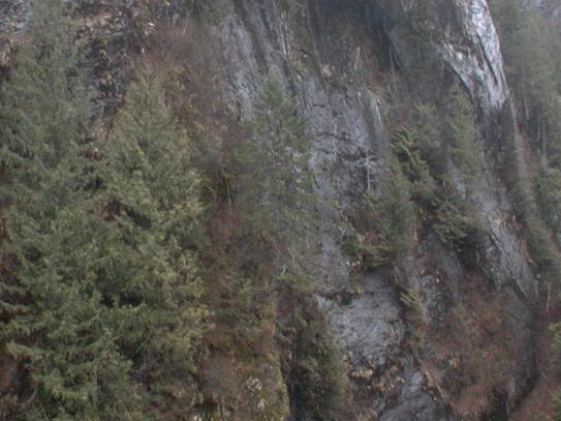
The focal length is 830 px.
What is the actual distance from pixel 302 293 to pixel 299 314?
0.87m

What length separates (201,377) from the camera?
87.4ft

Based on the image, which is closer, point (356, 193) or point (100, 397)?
point (100, 397)

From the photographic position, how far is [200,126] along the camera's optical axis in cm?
3208

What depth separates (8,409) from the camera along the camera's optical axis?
79.2ft

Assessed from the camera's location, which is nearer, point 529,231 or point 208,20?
point 208,20

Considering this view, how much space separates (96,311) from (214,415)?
535 centimetres

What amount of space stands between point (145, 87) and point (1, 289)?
27.9ft

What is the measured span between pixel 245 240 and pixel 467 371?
13.5m

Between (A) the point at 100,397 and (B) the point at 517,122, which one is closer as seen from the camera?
(A) the point at 100,397

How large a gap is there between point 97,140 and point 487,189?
72.7 ft

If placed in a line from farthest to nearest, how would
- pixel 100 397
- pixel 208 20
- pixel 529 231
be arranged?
pixel 529 231
pixel 208 20
pixel 100 397

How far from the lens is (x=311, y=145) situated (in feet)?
116

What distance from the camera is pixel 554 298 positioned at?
141 feet

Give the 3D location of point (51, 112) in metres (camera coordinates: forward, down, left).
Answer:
(25.97, -3.12, 7.29)

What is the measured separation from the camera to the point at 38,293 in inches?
938

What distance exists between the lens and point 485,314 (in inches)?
1574

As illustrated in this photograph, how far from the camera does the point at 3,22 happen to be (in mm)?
28415

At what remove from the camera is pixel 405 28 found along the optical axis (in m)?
43.2

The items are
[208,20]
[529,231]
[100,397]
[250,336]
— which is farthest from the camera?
[529,231]

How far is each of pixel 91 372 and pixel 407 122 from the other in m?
23.8

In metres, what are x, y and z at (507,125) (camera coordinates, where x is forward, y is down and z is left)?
(47.54, -4.82, -12.72)

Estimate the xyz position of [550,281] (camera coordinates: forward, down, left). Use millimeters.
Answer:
(43728, 3566, -13677)
